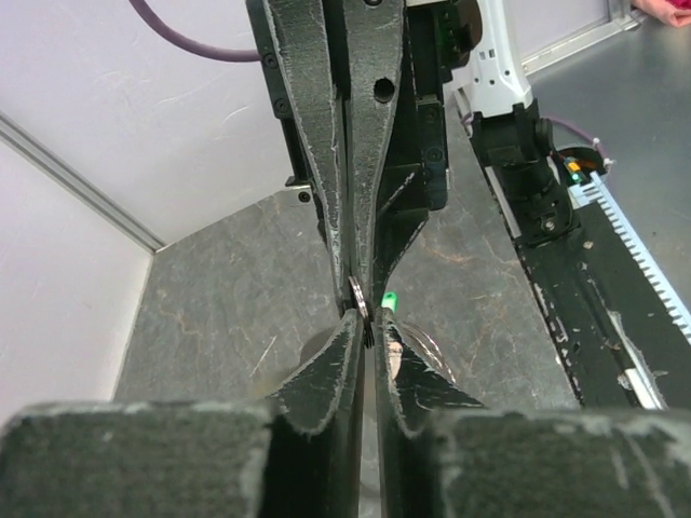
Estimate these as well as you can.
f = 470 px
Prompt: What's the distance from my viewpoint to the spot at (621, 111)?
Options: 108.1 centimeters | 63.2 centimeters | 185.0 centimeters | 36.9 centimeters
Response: 63.2 centimeters

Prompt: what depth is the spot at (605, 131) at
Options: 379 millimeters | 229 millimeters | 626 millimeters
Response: 626 millimeters

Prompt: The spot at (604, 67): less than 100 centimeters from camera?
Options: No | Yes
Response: Yes

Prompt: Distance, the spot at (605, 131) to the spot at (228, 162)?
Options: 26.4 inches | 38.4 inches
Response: 26.4 inches

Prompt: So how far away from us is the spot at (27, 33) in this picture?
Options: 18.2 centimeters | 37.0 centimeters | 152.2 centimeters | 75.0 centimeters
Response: 75.0 centimeters

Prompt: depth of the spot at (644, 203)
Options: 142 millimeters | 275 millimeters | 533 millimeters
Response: 533 millimeters

